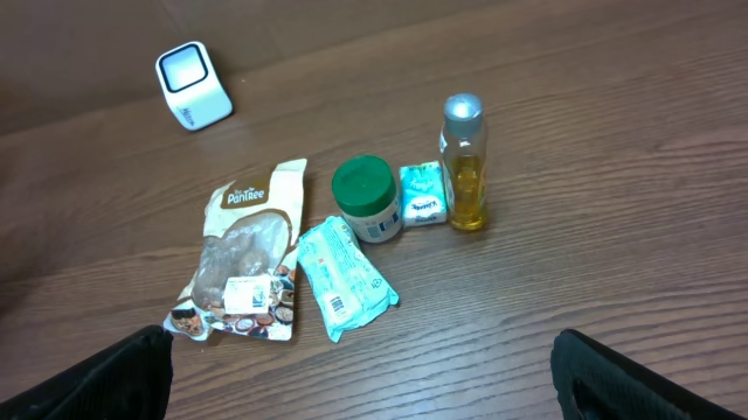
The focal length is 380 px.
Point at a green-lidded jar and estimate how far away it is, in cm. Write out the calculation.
Location: (365, 186)
Opposite edges: (351, 159), (388, 238)
Span in the image = √((388 − 351)² + (238 − 159)²) = 87 px
True span ≈ 9.7 cm
Distance = focal length × true span ÷ span in the image = 380 × 9.7 ÷ 87 = 42.4 cm
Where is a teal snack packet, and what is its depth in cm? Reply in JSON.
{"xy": [354, 293], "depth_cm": 38.8}
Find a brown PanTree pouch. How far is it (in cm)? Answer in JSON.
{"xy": [237, 295], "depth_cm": 40.8}
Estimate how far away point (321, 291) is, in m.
0.399
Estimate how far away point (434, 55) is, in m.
0.609
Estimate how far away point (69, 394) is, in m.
0.061
